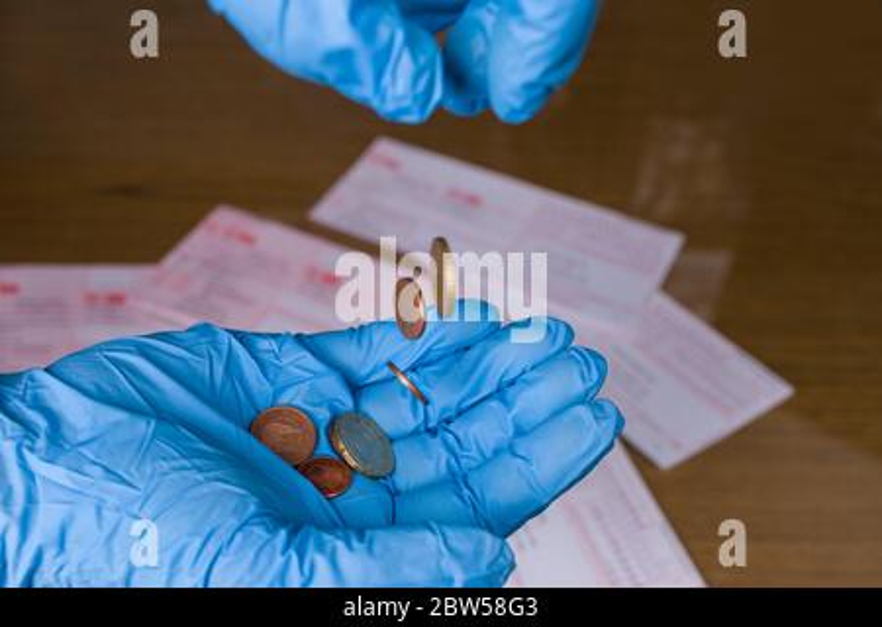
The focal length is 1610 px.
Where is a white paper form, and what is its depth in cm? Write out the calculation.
Location: (504, 226)
Edge pixels: (343, 179), (665, 273)
Span in the image = √((665 − 343)² + (273 − 179)²) = 335 px
Real span ≈ 17.0 cm
Distance = focal length × real span ÷ span in the image = 1610 × 17.0 ÷ 335 = 81.7 cm
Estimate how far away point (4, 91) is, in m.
0.864
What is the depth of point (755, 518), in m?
0.683
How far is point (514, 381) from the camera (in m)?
0.637
